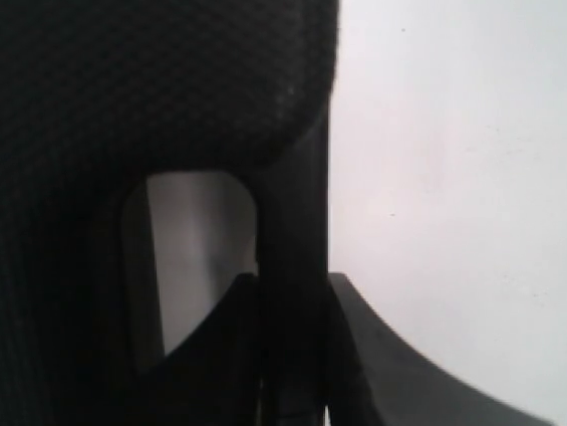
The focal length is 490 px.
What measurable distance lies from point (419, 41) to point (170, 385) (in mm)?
111

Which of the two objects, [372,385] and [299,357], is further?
[299,357]

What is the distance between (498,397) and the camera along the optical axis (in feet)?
0.620

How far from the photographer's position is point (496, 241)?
16.4cm

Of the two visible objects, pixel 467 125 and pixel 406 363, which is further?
pixel 467 125

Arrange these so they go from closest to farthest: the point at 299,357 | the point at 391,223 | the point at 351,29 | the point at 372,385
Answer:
the point at 372,385 → the point at 299,357 → the point at 351,29 → the point at 391,223

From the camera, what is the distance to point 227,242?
0.488 feet

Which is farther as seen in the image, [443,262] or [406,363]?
[443,262]

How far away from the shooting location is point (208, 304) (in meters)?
0.155

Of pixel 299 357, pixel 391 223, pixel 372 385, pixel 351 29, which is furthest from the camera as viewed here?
pixel 391 223

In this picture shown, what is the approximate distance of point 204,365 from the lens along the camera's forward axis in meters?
0.076

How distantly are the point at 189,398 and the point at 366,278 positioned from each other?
4.08 inches

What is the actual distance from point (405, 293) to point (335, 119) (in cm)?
6.5

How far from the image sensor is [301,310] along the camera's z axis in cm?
9.6

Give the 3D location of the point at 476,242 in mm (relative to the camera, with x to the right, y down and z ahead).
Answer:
(63, 10, 163)

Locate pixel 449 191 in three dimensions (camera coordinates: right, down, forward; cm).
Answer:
(5.2, -0.7, 15.5)

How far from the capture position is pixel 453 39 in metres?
0.138

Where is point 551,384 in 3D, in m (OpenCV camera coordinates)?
(0.101, 0.065, 0.191)

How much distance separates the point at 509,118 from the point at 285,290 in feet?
0.316

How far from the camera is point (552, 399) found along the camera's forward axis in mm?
194

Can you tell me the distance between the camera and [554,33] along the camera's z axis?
0.466 feet

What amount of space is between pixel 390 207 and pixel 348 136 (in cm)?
2.7
